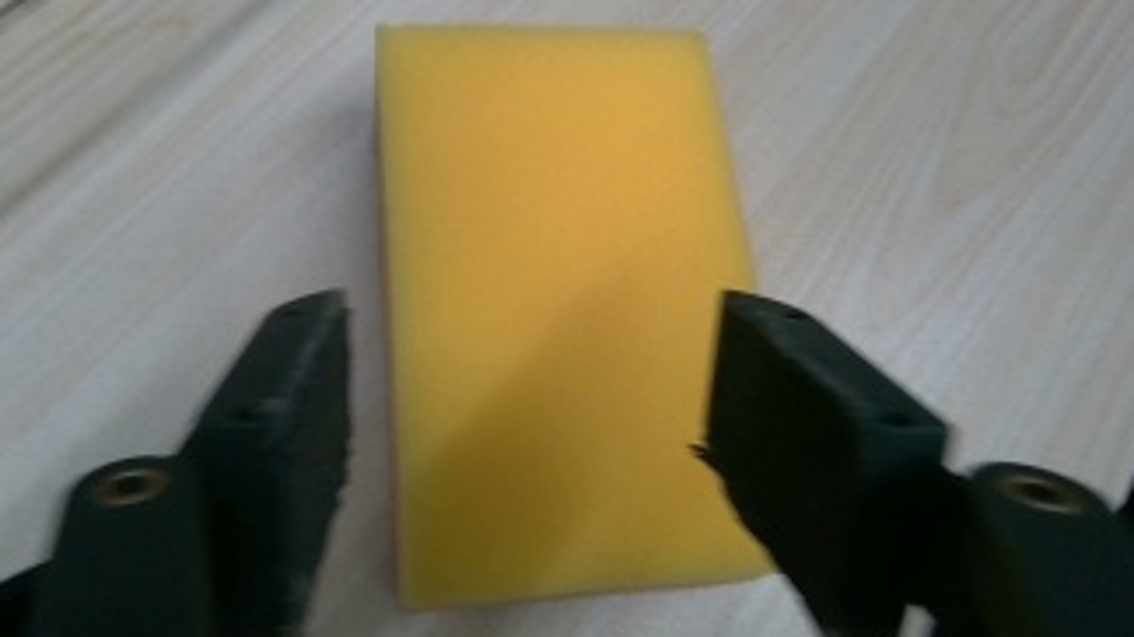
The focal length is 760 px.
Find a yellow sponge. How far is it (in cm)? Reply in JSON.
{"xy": [565, 225], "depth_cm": 14.1}
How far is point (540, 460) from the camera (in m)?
0.127
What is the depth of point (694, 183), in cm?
14.7
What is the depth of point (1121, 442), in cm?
17.9
